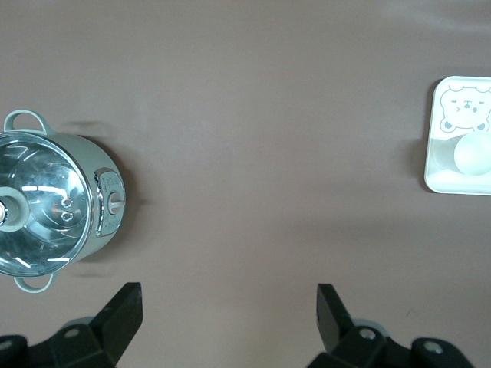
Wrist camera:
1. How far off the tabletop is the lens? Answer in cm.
59.5
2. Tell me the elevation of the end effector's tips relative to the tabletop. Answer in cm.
43.9
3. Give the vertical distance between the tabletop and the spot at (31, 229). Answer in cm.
8.7
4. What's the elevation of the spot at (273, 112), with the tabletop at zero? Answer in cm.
0.0
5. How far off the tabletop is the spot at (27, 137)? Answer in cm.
13.3
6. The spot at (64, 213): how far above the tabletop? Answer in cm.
6.5
